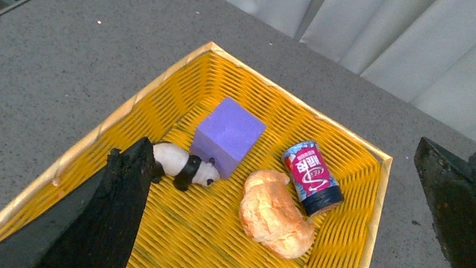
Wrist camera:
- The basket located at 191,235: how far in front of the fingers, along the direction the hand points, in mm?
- Roughly 132 mm.
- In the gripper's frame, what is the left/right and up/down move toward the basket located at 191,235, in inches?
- Left: 3.0 in; down: 9.0 in.
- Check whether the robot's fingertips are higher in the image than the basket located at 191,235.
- Yes.
